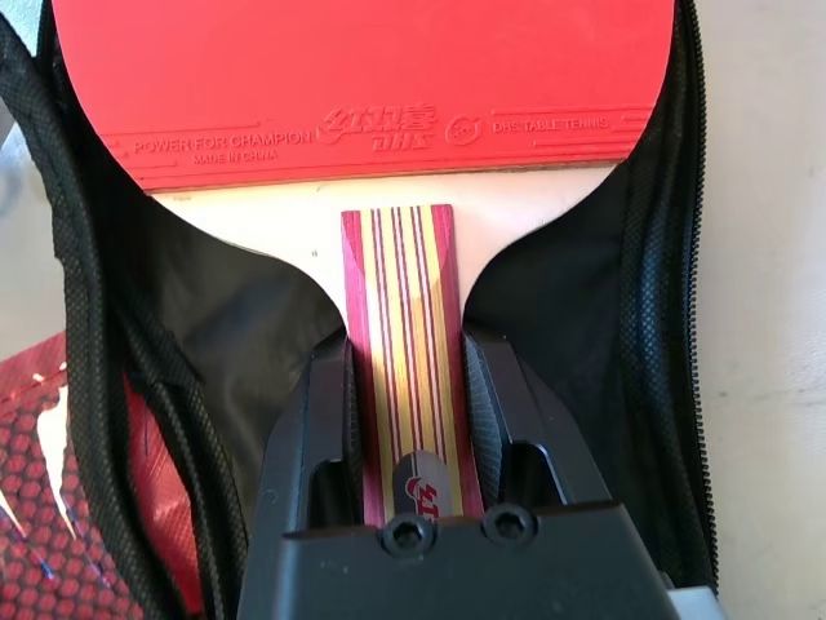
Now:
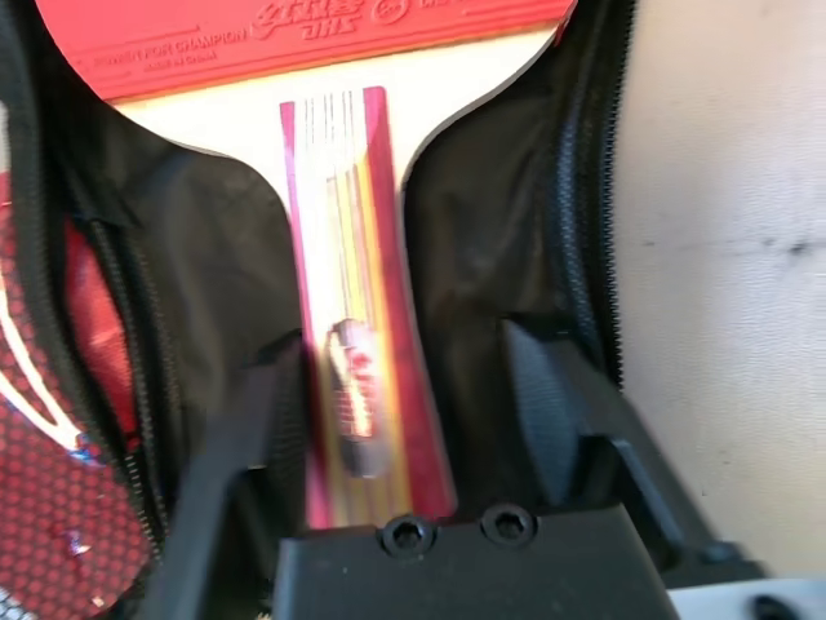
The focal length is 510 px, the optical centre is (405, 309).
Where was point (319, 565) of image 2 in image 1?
on the gripper
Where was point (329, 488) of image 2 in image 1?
out of view
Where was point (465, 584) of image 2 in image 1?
on the gripper
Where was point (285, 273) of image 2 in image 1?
hidden
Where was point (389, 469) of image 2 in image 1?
out of view
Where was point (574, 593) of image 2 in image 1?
on the gripper
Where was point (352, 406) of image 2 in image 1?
hidden
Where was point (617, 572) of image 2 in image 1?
on the gripper
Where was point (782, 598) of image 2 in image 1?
on the gripper
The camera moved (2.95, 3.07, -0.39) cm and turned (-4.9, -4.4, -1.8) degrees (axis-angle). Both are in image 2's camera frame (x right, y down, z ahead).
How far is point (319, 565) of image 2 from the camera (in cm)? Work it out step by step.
Same point in image 1: it moves with the camera, so can't triangulate
Estimated depth ≈ 6.5 cm
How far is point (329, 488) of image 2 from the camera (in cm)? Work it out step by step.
Same point in image 1: out of view, so can't triangulate
Estimated depth ≈ 12.2 cm
